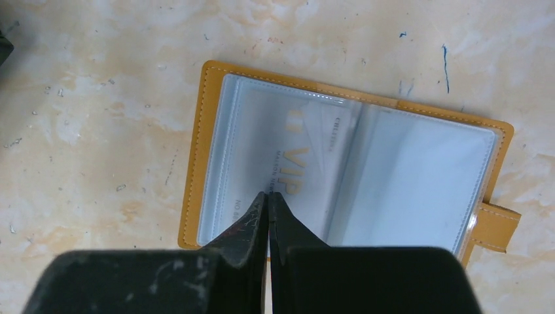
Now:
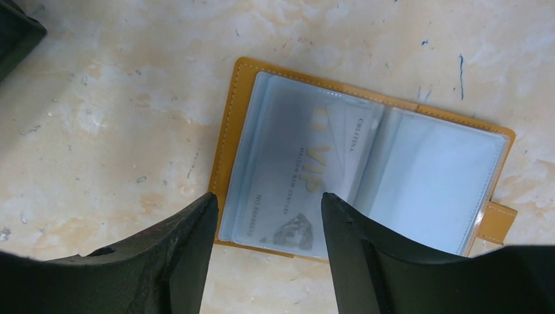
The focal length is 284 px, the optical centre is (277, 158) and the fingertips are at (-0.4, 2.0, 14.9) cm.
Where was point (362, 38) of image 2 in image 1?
[335, 34]
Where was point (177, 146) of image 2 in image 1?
[153, 153]
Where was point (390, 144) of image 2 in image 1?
[368, 144]
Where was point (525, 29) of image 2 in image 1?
[515, 14]
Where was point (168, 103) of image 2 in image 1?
[142, 110]
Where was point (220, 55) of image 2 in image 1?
[190, 60]
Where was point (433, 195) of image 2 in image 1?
[420, 196]
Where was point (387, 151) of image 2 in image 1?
[365, 151]
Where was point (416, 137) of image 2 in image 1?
[397, 135]
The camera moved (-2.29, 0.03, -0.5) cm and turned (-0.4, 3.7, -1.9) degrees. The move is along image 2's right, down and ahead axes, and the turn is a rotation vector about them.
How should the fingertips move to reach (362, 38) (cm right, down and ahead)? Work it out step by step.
In image 1: (335, 34)
Lens distortion: small
Without the rotation = (335, 34) rotated by (0.4, -3.7, 1.9) degrees = (320, 35)
Disparity in x = 320 − 362 = -42 px
Pixels from centre = 320 − 277 = 43 px
Depth = (focal length × move right − pixels from centre × move ahead) ÷ disparity = (284 × (-2.29) − 43 × (-0.5)) ÷ (-42) = (-650.36 − (-21.5)) ÷ (-42) = -628.86 ÷ (-42) = 15.0 cm
Right of the camera = (x − centre x) × depth ÷ focal length = (362 − 277) × 15.0 ÷ 284 = 4.5 cm
Down from the camera = (y − centre y) × depth ÷ focal length = (38 − 158) × 15.0 ÷ 284 = -6.3 cm
Offset = (right, down, depth) − fingertips = (4.5, -6.3, 15.0) − (-0.4, 2.0, 14.9) = (4.9, -8.3, 0.1) cm
Is that point where the fingertips would close? no
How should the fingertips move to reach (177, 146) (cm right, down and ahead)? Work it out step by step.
In image 1: (153, 153)
Lens distortion: small
Without the rotation = (153, 153) rotated by (0.4, -3.7, 1.9) degrees = (131, 146)
Disparity in x = 131 − 177 = -46 px
Pixels from centre = 131 − 277 = -146 px
Depth = (focal length × move right − pixels from centre × move ahead) ÷ disparity = (284 × (-2.29) − (-146) × (-0.5)) ÷ (-46) = (-650.36 − 73) ÷ (-46) = -723.36 ÷ (-46) = 15.7 cm
Right of the camera = (x − centre x) × depth ÷ focal length = (177 − 277) × 15.7 ÷ 284 = -5.5 cm
Down from the camera = (y − centre y) × depth ÷ focal length = (146 − 158) × 15.7 ÷ 284 = -0.7 cm
Offset = (right, down, depth) − fingertips = (-5.5, -0.7, 15.7) − (-0.4, 2.0, 14.9) = (-5.1, -2.7, 0.8) cm
Is that point where the fingertips would close? no
